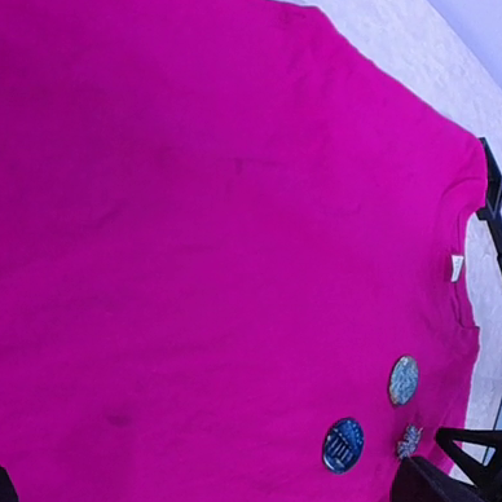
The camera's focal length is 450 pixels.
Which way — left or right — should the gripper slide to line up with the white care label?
right
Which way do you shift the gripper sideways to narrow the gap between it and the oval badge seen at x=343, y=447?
right
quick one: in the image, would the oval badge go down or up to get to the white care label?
up
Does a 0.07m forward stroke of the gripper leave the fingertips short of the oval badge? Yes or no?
yes
